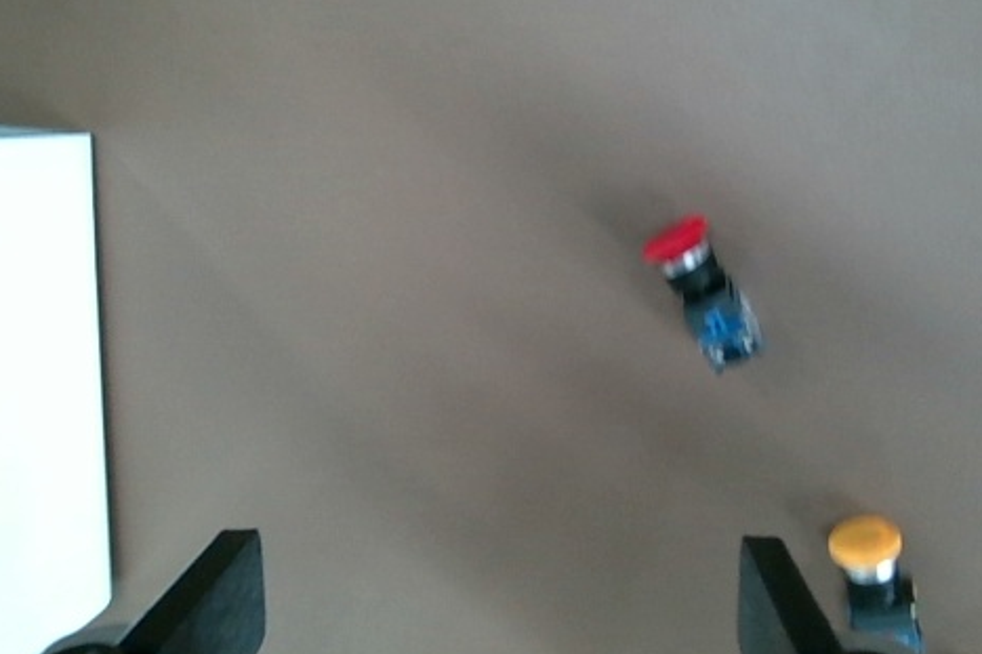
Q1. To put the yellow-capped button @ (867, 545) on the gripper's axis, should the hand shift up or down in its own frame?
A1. down

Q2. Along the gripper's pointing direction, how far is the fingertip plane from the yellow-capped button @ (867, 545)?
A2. 26.9 centimeters

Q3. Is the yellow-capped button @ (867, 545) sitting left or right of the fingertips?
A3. right

